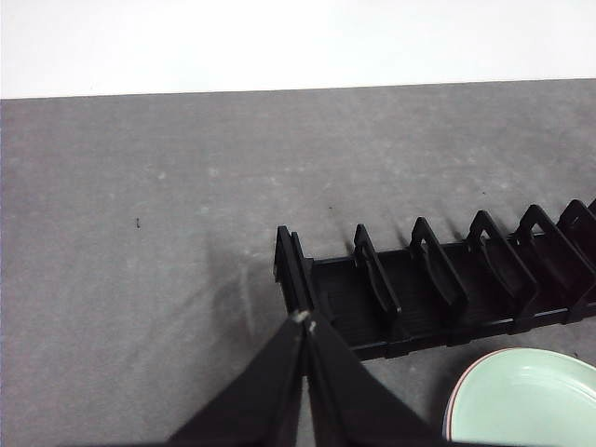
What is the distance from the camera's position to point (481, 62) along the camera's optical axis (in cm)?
79.1

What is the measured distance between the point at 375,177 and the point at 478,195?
14.4 cm

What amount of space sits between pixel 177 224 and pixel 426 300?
0.967 ft

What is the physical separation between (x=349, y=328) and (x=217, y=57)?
476mm

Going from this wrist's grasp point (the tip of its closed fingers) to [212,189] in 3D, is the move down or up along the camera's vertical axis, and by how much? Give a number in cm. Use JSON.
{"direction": "up", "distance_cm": 7.5}

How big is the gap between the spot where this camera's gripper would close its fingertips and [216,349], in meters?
0.304

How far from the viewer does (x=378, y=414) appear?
0.073 m

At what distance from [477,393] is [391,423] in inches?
14.31

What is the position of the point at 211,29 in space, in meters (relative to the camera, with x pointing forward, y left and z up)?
(0.632, 0.139, 0.290)

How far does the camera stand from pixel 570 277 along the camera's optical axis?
0.450 metres

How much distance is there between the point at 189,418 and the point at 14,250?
27.1 centimetres

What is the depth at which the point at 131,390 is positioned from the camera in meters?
0.368

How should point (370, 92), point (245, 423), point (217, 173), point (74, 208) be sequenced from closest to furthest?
point (245, 423), point (74, 208), point (217, 173), point (370, 92)

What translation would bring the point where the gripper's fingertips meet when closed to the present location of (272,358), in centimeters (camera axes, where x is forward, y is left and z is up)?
(-3.0, 0.8, 0.0)

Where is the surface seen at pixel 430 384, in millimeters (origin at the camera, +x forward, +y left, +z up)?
(398, -118, -150)

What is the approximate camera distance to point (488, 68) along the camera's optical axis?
80.3 cm

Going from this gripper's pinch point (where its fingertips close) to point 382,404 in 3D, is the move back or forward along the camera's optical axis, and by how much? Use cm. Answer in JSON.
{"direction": "back", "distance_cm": 4.8}

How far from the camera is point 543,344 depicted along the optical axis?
440mm

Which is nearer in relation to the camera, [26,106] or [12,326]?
[12,326]

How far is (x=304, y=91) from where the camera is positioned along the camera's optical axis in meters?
0.737

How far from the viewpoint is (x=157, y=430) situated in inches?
13.72

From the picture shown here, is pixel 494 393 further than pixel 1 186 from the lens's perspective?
No

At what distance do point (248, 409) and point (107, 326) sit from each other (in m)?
0.382

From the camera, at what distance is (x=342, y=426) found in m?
0.071

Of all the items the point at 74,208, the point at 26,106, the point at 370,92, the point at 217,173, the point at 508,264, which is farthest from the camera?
the point at 370,92

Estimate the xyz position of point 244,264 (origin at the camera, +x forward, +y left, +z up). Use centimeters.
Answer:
(47.1, 6.8, -4.6)

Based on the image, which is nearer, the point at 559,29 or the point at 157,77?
the point at 157,77
